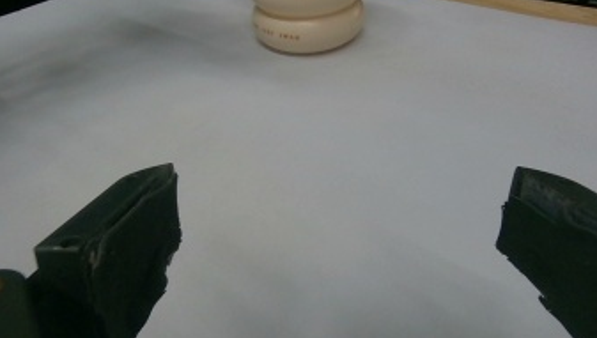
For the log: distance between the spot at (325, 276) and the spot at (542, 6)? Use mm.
420
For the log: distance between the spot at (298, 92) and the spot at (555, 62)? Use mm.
203
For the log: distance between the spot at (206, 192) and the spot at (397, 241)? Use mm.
111
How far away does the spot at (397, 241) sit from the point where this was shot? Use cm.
19.2
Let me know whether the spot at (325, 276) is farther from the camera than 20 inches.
no
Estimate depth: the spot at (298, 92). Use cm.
29.3
